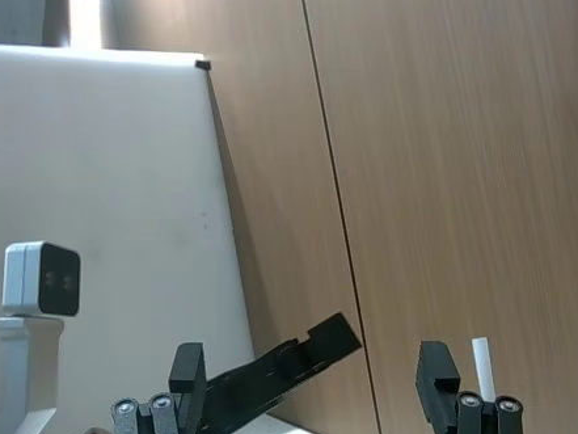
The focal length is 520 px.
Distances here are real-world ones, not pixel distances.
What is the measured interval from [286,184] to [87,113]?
1.227ft

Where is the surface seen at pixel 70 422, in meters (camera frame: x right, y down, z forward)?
(-0.347, 0.327, 0.787)

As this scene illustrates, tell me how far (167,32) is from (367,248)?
814 mm

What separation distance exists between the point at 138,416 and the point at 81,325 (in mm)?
742

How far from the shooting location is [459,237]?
0.490 metres

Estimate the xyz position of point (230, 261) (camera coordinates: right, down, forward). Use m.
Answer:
(-0.111, 0.084, 0.964)

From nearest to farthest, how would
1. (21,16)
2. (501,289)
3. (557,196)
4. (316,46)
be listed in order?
(557,196) < (501,289) < (316,46) < (21,16)

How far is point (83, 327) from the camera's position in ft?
2.688

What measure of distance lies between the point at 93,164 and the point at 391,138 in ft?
1.756

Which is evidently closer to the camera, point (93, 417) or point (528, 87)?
point (528, 87)

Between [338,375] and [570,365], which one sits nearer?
[570,365]

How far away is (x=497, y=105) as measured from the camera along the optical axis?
0.438 metres

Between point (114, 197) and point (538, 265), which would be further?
point (114, 197)

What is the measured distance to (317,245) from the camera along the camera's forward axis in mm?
717

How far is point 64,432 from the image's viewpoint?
782 millimetres

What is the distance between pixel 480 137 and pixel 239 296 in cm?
61.0

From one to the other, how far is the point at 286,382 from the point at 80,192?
705 millimetres

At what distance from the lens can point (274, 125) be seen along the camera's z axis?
0.784 metres

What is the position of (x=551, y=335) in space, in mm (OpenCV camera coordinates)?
(212, 96, 413)

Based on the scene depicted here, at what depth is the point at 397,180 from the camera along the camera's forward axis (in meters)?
0.557

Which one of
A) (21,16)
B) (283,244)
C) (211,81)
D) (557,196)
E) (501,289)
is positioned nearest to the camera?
(557,196)

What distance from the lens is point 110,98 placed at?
2.947 ft

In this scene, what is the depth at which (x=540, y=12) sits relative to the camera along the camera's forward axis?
39.7 cm
